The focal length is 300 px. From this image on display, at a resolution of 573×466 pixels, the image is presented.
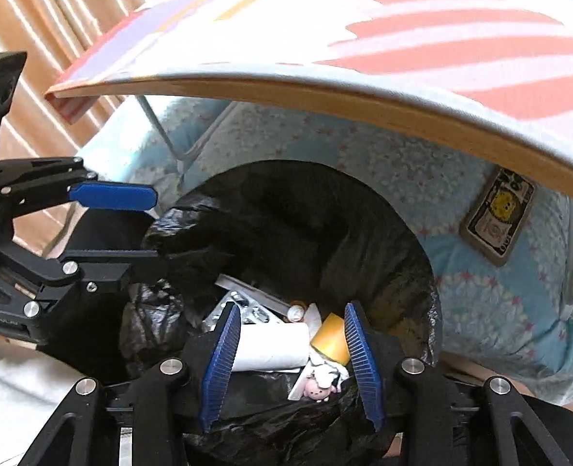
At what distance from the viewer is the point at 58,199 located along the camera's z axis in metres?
0.146

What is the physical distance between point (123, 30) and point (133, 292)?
13.79 inches

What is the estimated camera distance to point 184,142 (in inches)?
22.10

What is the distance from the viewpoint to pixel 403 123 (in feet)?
0.342

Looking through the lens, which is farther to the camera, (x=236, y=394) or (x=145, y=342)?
(x=236, y=394)

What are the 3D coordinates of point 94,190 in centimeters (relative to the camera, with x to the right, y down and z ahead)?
(-12.1, -2.7, 15.8)

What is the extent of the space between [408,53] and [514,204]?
335mm

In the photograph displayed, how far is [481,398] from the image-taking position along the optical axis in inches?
2.39

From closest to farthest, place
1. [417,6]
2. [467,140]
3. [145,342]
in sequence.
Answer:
[467,140], [417,6], [145,342]

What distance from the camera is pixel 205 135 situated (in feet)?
1.832

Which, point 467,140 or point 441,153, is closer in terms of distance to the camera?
point 467,140

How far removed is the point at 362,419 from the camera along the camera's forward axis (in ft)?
0.492

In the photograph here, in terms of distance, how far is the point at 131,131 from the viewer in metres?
0.630

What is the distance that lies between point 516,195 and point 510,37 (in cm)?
29.7

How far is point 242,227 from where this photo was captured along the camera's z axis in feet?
0.868

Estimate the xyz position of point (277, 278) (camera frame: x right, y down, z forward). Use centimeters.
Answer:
(-1.0, 5.1, 33.3)

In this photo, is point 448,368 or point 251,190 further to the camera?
point 448,368

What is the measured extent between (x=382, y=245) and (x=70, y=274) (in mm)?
198

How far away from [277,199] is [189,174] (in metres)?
0.324

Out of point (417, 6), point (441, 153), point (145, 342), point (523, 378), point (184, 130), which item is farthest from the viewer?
point (184, 130)

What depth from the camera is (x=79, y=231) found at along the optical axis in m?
0.367

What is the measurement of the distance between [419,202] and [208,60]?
31.1 centimetres

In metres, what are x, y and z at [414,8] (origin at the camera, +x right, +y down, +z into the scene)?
(0.081, -0.147, 0.138)
